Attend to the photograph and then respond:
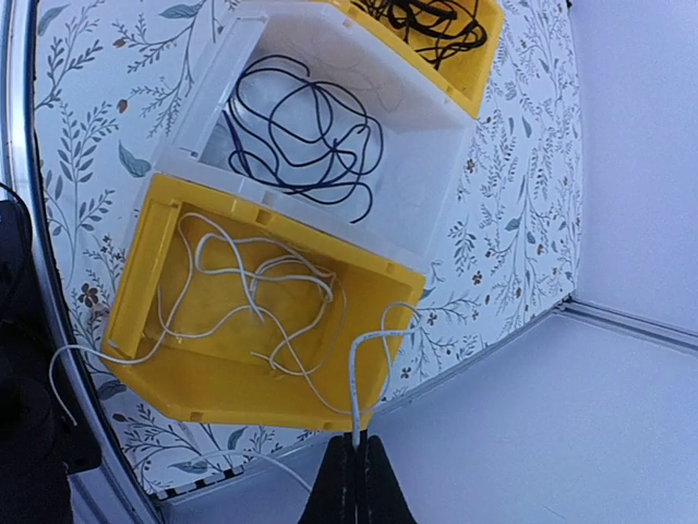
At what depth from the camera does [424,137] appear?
27.4 cm

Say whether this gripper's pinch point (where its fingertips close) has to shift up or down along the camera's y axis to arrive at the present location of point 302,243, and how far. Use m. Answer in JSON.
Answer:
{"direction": "up", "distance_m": 0.060}

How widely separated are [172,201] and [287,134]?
0.106 meters

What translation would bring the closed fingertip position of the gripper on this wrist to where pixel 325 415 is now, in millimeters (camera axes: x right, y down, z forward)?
(-18, 50, 137)

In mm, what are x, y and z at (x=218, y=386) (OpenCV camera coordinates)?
(-81, 79, 211)

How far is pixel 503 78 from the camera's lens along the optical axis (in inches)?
15.06

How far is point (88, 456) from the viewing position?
8.01 inches

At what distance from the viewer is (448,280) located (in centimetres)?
38.2

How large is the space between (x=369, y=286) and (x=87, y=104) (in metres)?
0.232

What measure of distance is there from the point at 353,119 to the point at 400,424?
338mm

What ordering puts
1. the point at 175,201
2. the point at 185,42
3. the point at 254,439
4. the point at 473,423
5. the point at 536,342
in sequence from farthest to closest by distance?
the point at 536,342 → the point at 473,423 → the point at 254,439 → the point at 185,42 → the point at 175,201

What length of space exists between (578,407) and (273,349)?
38.4cm

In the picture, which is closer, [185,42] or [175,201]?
[175,201]

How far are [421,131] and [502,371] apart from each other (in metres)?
0.372

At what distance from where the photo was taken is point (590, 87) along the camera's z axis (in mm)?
511

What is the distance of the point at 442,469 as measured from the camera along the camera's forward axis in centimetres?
33.5

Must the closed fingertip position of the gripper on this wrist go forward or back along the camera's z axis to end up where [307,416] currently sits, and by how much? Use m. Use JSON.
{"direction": "forward", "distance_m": 0.125}

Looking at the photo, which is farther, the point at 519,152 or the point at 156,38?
the point at 519,152

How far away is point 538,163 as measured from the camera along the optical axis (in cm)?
44.8

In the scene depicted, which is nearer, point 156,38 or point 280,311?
point 156,38

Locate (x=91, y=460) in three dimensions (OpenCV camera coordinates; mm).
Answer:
(-195, 150, 204)

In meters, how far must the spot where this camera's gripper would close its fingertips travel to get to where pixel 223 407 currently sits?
0.124

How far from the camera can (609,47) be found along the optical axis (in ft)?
1.494

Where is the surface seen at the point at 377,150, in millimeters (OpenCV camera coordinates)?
(23, -90, 297)

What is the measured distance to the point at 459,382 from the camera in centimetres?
47.0

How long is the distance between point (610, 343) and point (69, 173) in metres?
0.722

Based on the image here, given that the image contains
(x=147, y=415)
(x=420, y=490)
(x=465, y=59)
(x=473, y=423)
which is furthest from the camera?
(x=473, y=423)
